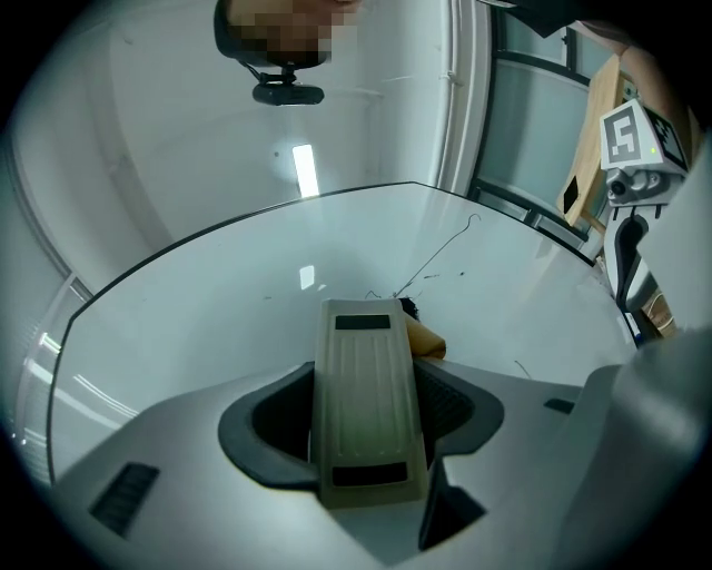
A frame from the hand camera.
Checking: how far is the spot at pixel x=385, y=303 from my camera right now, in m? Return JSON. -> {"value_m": 0.096}
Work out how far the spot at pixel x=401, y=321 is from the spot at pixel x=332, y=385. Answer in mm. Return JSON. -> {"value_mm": 49}
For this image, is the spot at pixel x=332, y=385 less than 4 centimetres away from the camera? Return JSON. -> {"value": false}
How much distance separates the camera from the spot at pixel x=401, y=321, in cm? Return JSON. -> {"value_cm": 9.1}
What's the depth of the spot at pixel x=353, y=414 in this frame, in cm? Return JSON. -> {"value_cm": 6.4}
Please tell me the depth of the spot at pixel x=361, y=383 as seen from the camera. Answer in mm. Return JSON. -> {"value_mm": 72}
